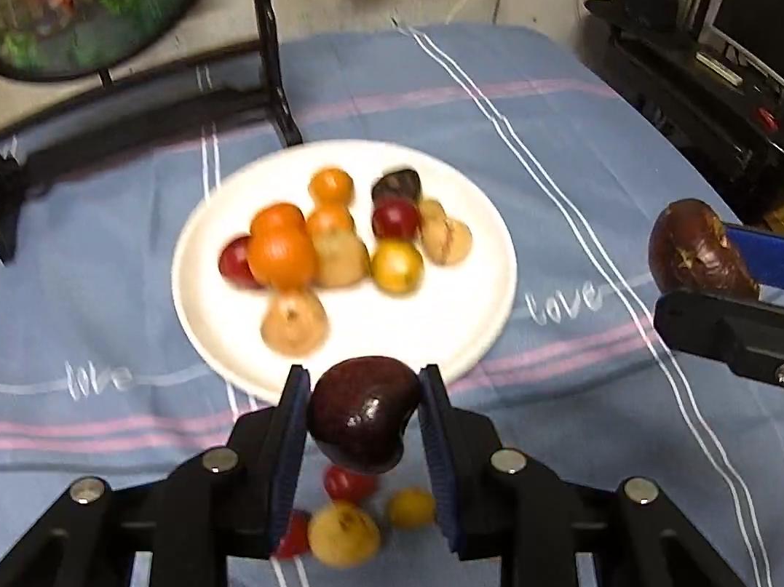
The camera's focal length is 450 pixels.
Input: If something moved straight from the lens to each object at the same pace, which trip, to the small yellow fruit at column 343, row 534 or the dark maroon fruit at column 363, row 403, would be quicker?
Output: The dark maroon fruit.
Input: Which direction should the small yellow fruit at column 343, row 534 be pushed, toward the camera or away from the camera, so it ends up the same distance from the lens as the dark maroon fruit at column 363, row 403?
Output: Toward the camera.
